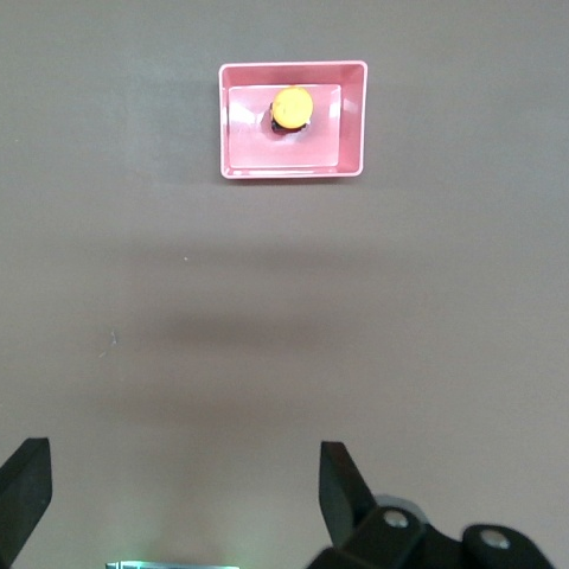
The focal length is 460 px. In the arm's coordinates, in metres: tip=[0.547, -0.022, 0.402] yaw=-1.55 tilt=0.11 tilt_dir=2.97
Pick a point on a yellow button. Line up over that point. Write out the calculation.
Yellow button: at (292, 106)
Spot straight below the gripper: (214, 262)
Offset right in the picture ≈ 0.078 m
Offset up in the picture ≈ 0.165 m
Picture right, in the arm's axes = (cos(yaw), sin(yaw)) = (cos(-1.55), sin(-1.55)) = (0.021, -1.000)
Picture up, in the arm's axes = (-sin(yaw), cos(yaw)) = (1.000, 0.021)
Move = offset right × picture right + offset up × picture up = 0.078 × (0.021, -1.000) + 0.165 × (1.000, 0.021) = (0.167, -0.075) m
Target = tip + move = (0.547, -0.022) + (0.167, -0.075) = (0.714, -0.097) m
Distance to move = √(0.167² + (-0.075)²) = 0.183 m
Lined up already (within 0.02 m)? 0.183 ≥ 0.02, so no
